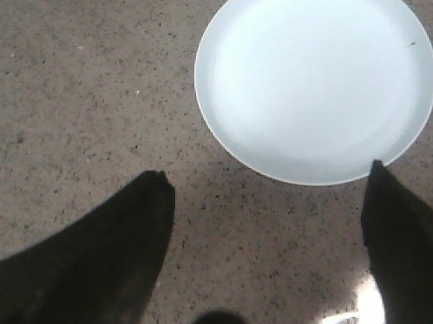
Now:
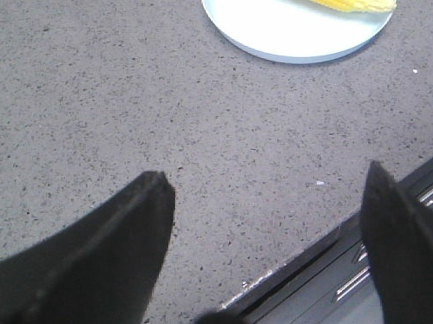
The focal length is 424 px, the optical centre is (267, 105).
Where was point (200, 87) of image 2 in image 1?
[205, 215]
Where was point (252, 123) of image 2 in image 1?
[269, 267]
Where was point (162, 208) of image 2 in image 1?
on the gripper
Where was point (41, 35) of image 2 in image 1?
[16, 147]
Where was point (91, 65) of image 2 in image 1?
[79, 189]
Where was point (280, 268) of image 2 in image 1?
out of view
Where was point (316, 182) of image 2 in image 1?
out of view
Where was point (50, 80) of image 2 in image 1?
[37, 214]
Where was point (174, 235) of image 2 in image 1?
out of view
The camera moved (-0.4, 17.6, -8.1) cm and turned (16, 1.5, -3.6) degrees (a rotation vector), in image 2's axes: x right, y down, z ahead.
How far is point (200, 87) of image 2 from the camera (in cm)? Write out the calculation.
Same point in image 1: (205, 215)
Lens distortion: small
Without the rotation = (205, 215) rotated by (-16, -1.5, 3.6) degrees = (173, 351)
Shift in y = 351 - 87 = 264 px
Pixels from centre = 351 - 105 = 246 px
Depth = (focal length * move down - pixels from centre * move ahead) / shift = (424 * 17.6 - 246 * (-8.1)) / 264 = (7462.4 - (-1992.6)) / 264 = 9455 / 264 = 35.8 cm
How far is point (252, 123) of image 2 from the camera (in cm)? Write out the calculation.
Same point in image 1: (269, 267)
Lens distortion: small
Without the rotation = (269, 267) rotated by (-16, -1.5, 3.6) degrees = (241, 423)
Shift in y = 423 - 123 = 300 px
Pixels from centre = 423 - 105 = 318 px
Depth = (focal length * move down - pixels from centre * move ahead) / shift = (424 * 17.6 - 318 * (-8.1)) / 300 = (7462.4 - (-2575.8)) / 300 = 10038.2 / 300 = 33.5 cm
